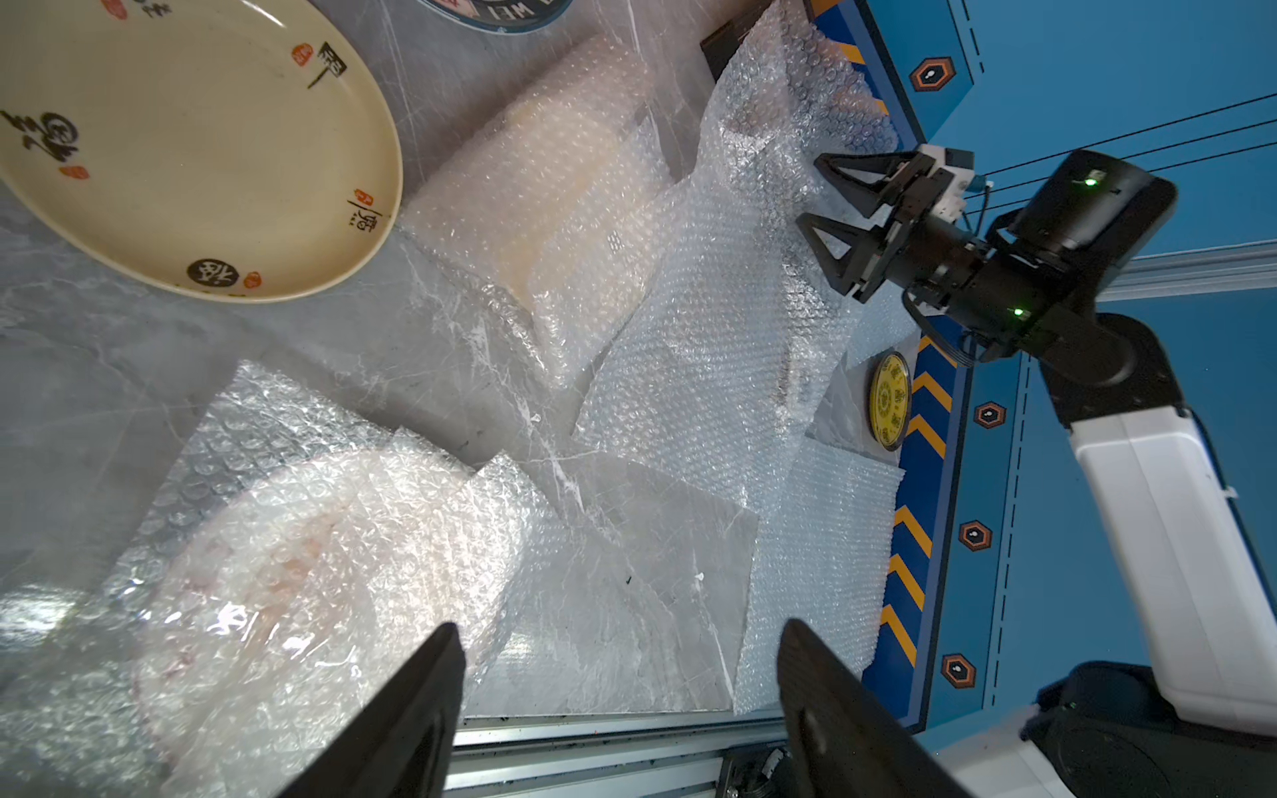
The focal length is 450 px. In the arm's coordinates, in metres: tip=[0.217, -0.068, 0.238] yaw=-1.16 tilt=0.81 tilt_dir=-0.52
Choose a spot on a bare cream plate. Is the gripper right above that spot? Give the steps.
Bare cream plate: at (193, 137)
Where the gripper would land: (394, 483)
Error right in the image ≈ -0.079 m
Error up in the image ≈ 0.161 m
Image right, in the arm's axes = (cos(yaw), sin(yaw)) = (cos(-1.16), sin(-1.16)) = (0.399, -0.917)
Image up, in the arm's axes = (-sin(yaw), cos(yaw)) = (0.917, 0.399)
Move = error right × image right + error up × image up = -0.079 × (0.399, -0.917) + 0.161 × (0.917, 0.399) = (0.116, 0.137) m
New position = tip + move = (0.217, -0.068) + (0.116, 0.137) = (0.333, 0.069) m
Length of the move = √(0.116² + 0.137²) = 0.180 m
Lined up (within 0.02 m)? 0.180 ≥ 0.02, so no
